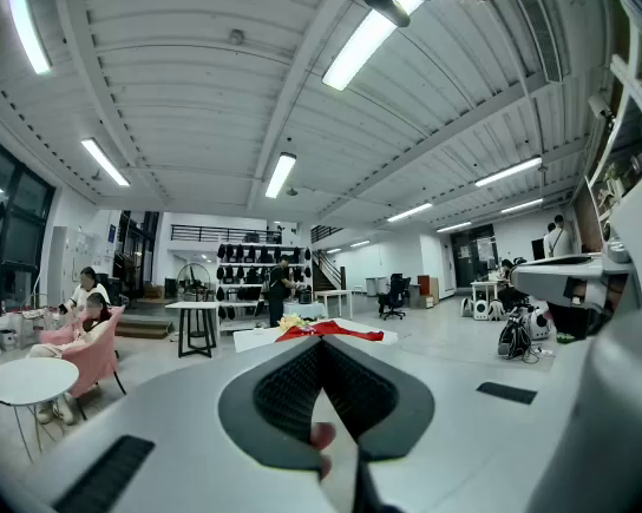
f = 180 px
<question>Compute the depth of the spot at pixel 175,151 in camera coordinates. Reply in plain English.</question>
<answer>Depth: 1.9m.</answer>
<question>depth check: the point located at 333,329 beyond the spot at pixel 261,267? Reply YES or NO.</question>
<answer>NO</answer>
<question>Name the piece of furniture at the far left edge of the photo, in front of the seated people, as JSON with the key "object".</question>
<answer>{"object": "round white table"}</answer>
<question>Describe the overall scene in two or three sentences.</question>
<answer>This is a wide-angle view of a large, bright indoor space with a white ceiling, long light fixtures and a pale floor. People are seated on the left, someone in dark clothes stands near a rack of dark items in the middle, and more people are on the right near some equipment. A grey and black gripper fills the bottom of the view.</answer>
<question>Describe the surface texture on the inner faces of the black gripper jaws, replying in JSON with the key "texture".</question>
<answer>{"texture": "a fine grid of small raised bumps"}</answer>
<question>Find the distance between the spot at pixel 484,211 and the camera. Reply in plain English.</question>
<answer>4.3m or so.</answer>
